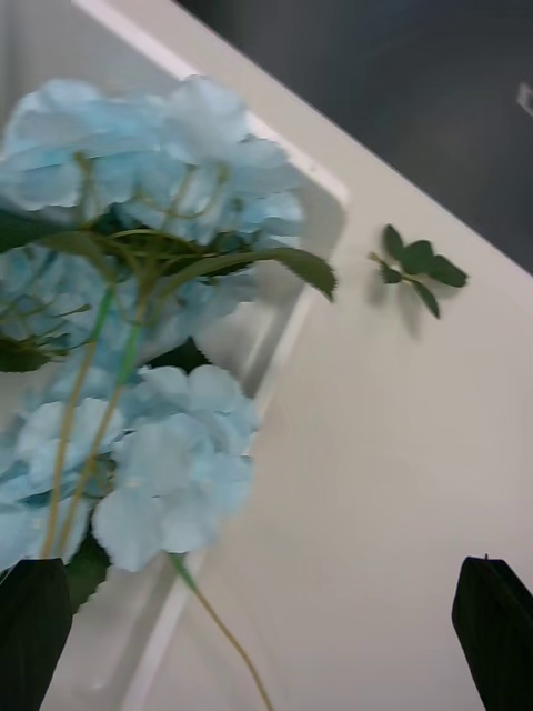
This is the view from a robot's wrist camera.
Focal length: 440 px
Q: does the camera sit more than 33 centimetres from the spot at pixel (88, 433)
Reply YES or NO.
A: NO.
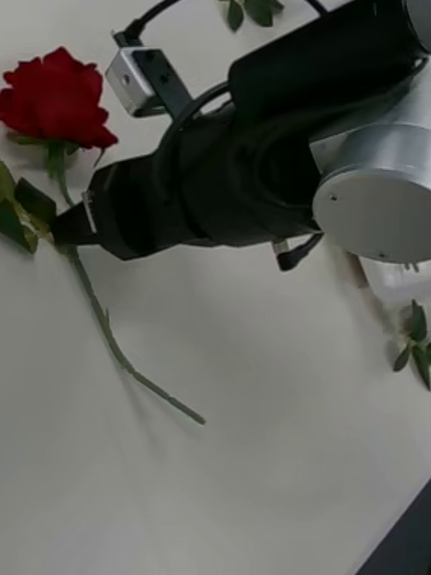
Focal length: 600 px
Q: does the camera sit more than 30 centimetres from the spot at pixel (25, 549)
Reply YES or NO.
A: YES.
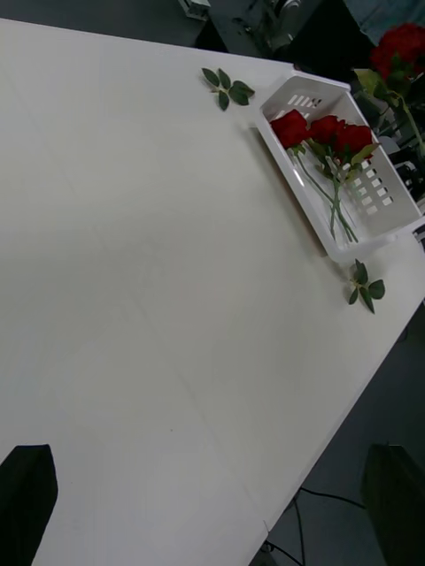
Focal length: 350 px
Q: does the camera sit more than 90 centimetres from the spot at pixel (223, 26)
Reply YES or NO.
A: YES.
